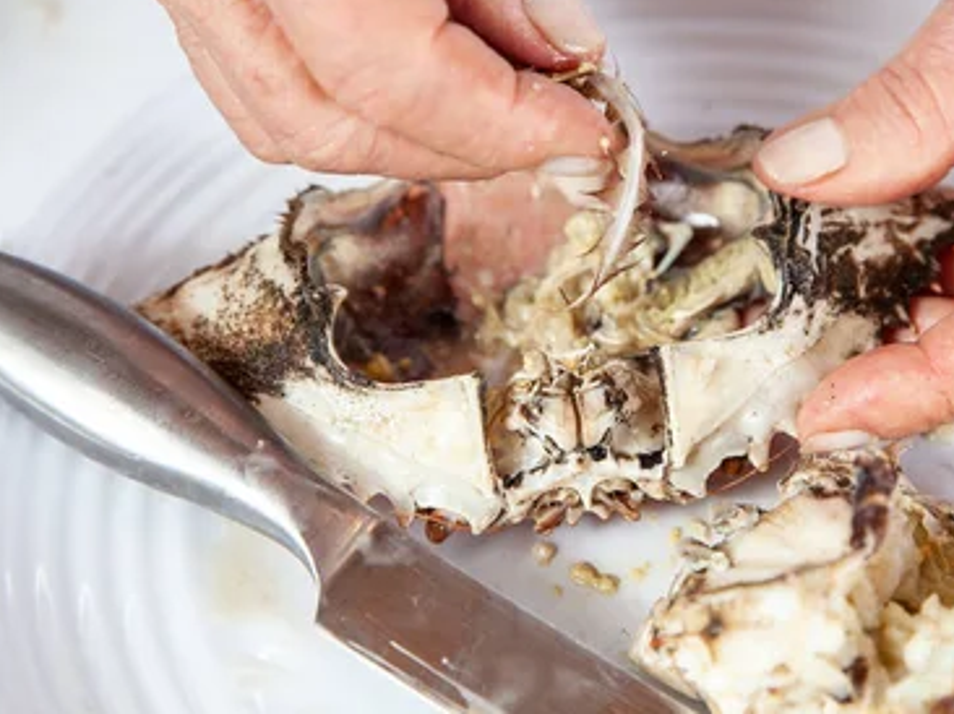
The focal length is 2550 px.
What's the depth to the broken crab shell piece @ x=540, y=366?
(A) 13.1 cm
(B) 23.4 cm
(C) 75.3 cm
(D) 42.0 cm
D
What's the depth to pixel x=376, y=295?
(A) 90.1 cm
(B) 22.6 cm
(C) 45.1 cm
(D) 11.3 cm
C
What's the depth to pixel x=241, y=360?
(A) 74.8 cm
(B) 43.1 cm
B
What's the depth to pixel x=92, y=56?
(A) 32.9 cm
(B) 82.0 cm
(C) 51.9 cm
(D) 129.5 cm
C
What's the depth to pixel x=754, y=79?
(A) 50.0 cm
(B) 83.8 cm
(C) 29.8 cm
A
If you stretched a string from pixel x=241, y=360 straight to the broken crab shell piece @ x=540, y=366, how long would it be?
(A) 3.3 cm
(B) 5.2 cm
B
